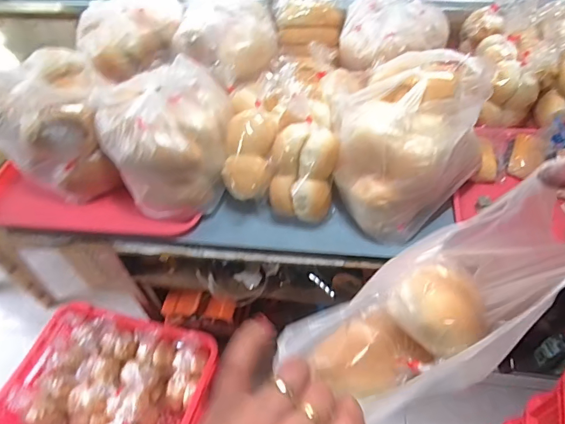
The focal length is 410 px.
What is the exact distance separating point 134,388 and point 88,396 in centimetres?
11.8

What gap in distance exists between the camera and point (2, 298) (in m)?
1.612

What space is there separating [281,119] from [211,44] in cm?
23.4

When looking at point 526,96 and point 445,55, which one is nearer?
point 445,55

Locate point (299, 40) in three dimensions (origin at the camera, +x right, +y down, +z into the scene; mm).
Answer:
(40, -387, 907)

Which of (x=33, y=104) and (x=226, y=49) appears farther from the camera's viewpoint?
(x=226, y=49)

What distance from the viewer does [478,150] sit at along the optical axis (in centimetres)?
67.2

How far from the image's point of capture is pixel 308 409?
0.777 ft

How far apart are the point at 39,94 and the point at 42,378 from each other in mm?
877

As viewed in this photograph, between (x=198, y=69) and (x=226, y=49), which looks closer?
(x=198, y=69)

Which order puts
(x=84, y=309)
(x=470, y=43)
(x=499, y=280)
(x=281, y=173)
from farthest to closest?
1. (x=84, y=309)
2. (x=470, y=43)
3. (x=281, y=173)
4. (x=499, y=280)

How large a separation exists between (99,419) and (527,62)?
4.416ft

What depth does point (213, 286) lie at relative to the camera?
3.532 ft

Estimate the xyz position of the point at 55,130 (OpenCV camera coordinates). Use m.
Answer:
(-0.362, -0.132, 0.677)

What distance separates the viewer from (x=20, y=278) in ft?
4.478

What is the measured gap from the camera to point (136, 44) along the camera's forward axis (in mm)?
861

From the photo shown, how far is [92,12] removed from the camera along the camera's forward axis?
0.903 m

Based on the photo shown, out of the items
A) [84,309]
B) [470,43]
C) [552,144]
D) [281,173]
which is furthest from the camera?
[84,309]

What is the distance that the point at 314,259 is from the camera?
0.697 meters

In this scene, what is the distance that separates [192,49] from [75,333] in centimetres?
92.3

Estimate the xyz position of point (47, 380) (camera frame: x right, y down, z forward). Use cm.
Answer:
(-65.8, 47.0, 121.8)

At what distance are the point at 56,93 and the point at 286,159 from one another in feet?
1.331

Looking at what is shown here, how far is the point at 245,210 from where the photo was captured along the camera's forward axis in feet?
2.437
